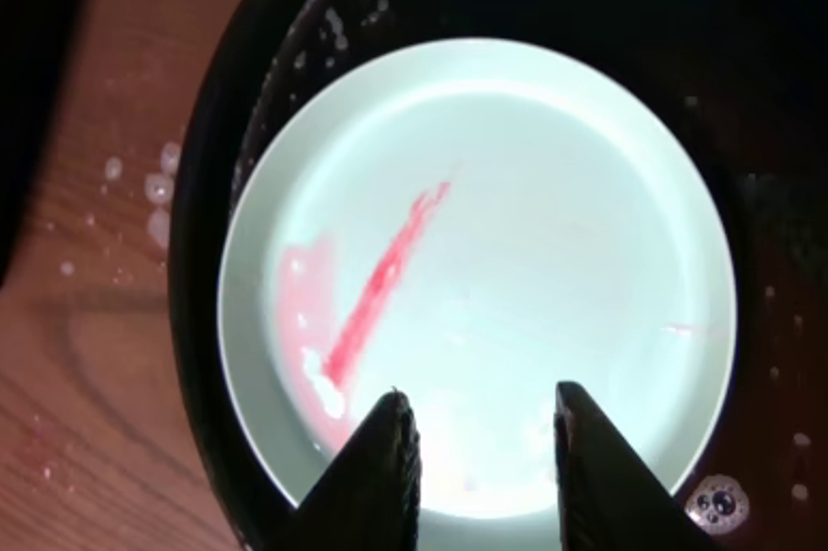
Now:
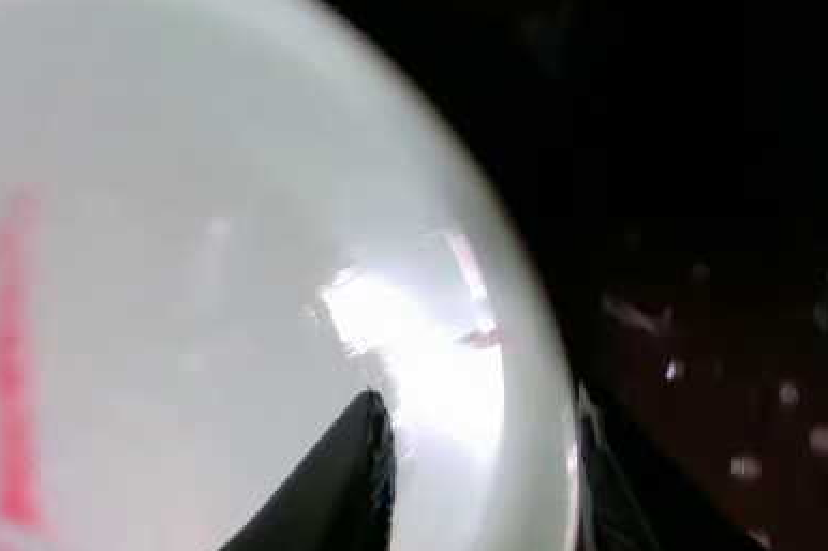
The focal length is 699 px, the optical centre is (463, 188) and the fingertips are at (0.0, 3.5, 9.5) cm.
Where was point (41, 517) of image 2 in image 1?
[345, 379]
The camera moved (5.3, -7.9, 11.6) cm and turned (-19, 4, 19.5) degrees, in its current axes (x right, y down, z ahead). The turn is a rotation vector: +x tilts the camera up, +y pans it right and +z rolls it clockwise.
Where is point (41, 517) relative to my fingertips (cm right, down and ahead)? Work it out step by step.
Match in image 1: (345, 379)
Lens distortion: small
With the camera's turn undone = (345, 379) rotated by (19, -4, -19.5) degrees = (331, 183)
Parallax in y = 183 - 517 = -334 px
Pixels from centre = 183 - 188 = -5 px
Depth = (focal length * move down - pixels from centre * move ahead) / parallax = (699 * (-7.9) - (-5) * 11.6) / (-334) = (-5522.1 - (-58)) / (-334) = -5464.1 / (-334) = 16.4 cm
Right of the camera ~ -10.1 cm
Down from the camera ~ 7.8 cm
Offset = (right, down, depth) - fingertips = (-10.1, 7.8, 16.4) - (0.0, 3.5, 9.5) = (-10.1, 4.3, 6.9) cm
Would the fingertips close on that exact spot? no
